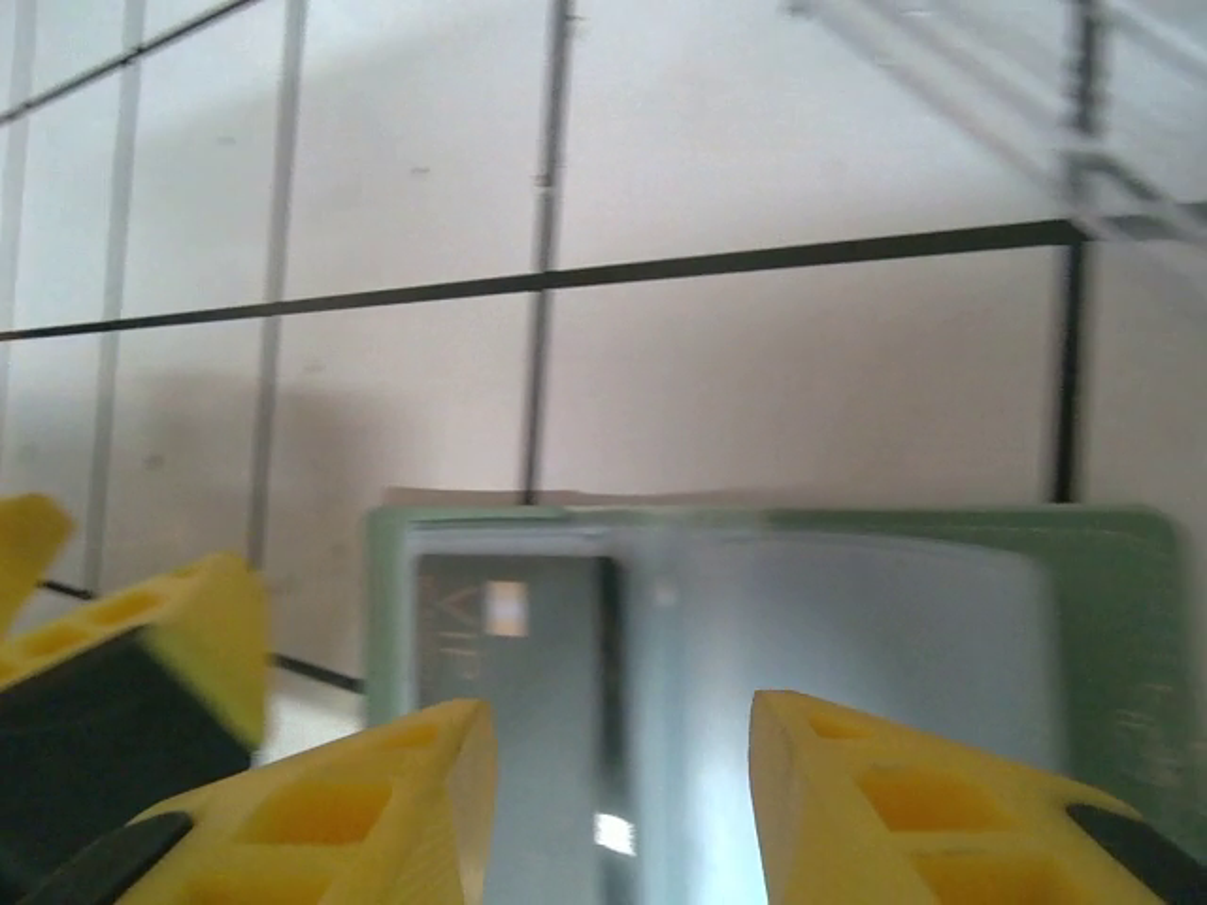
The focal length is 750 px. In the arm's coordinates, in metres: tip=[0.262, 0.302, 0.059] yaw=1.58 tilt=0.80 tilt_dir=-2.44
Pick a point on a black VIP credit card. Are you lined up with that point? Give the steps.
Black VIP credit card: pixel (521, 632)
Going straight down, the gripper lands at: (761, 679)
Error right in the picture ≈ -0.048 m
Error up in the picture ≈ 0.006 m
Picture right, in the arm's axes = (cos(yaw), sin(yaw)) = (cos(1.58), sin(1.58)) = (-0.009, 1.000)
Picture up, in the arm's axes = (-sin(yaw), cos(yaw)) = (-1.000, -0.009)
Move = error right × picture right + error up × picture up = -0.048 × (-0.009, 1.000) + 0.006 × (-1.000, -0.009) = (-0.006, -0.048) m
New position = tip + move = (0.262, 0.302) + (-0.006, -0.048) = (0.256, 0.254) m
Length of the move = √((-0.006)² + (-0.048)²) = 0.048 m
Lined up (within 0.02 m)? 0.048 ≥ 0.02, so no
